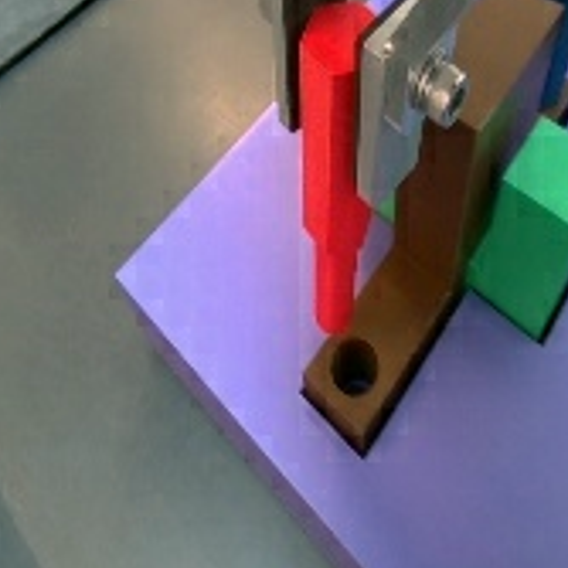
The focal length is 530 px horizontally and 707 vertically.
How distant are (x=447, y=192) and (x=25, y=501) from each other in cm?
22.9

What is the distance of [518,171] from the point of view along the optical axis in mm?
182

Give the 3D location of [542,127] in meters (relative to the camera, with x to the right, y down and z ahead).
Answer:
(0.096, -0.044, 0.189)

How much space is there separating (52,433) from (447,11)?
25.6cm

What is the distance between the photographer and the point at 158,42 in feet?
1.336

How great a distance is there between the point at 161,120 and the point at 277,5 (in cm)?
25.5

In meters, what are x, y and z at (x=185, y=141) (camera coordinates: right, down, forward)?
(-0.066, -0.073, 0.360)

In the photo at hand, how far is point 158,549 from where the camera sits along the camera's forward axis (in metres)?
0.254

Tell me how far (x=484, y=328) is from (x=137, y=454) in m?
0.174

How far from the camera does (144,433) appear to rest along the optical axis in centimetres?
27.8

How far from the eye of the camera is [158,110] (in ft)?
1.230

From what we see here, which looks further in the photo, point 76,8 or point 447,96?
point 76,8

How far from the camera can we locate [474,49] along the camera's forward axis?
0.174 m

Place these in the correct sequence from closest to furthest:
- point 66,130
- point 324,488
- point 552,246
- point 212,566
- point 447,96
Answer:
point 447,96, point 552,246, point 324,488, point 212,566, point 66,130

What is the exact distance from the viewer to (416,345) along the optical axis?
209 millimetres

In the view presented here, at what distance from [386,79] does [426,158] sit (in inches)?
2.80

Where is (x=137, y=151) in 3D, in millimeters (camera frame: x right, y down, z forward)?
(-98, -68, 361)

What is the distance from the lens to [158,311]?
0.243 m

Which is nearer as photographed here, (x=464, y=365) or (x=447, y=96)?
(x=447, y=96)

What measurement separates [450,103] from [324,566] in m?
0.180

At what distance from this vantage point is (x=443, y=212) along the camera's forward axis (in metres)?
0.193

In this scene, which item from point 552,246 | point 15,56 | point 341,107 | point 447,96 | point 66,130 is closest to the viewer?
point 447,96

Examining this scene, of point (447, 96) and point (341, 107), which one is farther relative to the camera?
point (341, 107)
